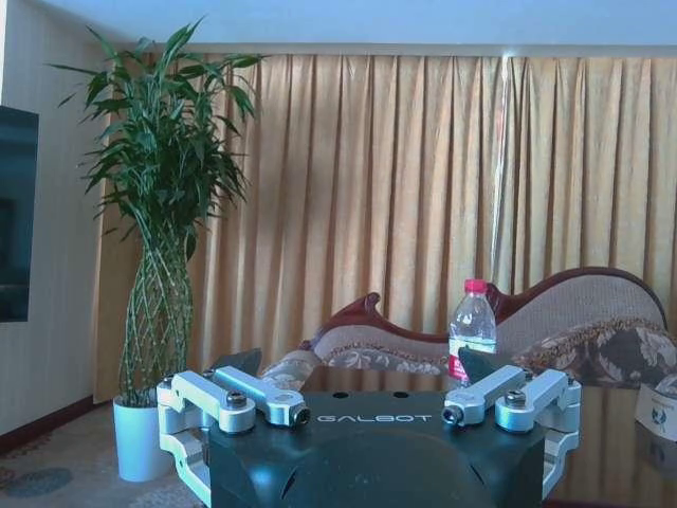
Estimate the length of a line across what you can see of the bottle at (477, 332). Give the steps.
Actual span ≈ 6.3 cm
Edges: (450, 332), (495, 332)
Span in the image = 495 − 450 = 45 px
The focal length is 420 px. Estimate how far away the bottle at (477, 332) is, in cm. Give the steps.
Distance from the camera = focal length × actual span / span in the image = 420 × 6.3 / 45 = 58.8 cm
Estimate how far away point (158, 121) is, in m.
1.854
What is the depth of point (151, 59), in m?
2.588
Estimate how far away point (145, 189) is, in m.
1.851
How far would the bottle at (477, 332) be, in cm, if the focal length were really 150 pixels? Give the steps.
Distance from the camera = focal length × actual span / span in the image = 150 × 6.3 / 45 = 21.0 cm
